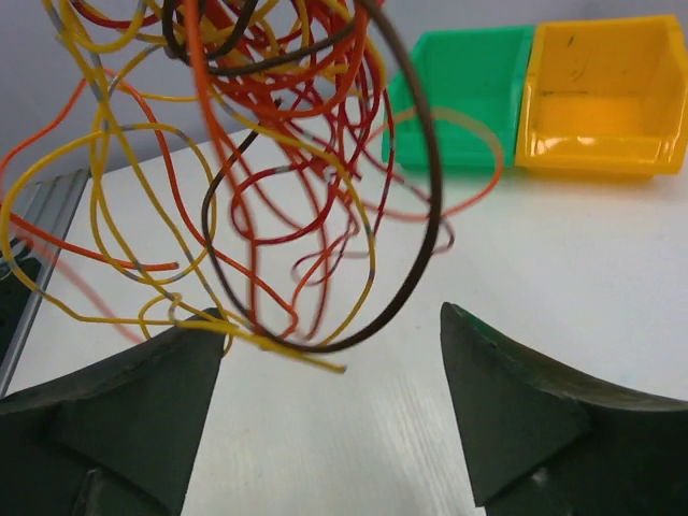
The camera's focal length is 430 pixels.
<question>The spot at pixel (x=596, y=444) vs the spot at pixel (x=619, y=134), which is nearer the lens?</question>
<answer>the spot at pixel (x=596, y=444)</answer>
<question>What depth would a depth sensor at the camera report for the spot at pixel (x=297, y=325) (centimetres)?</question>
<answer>~31.7 cm</answer>
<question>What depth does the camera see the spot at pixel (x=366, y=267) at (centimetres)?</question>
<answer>~34.8 cm</answer>
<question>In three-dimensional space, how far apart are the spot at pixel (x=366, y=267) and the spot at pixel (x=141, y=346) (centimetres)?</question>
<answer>~25.4 cm</answer>
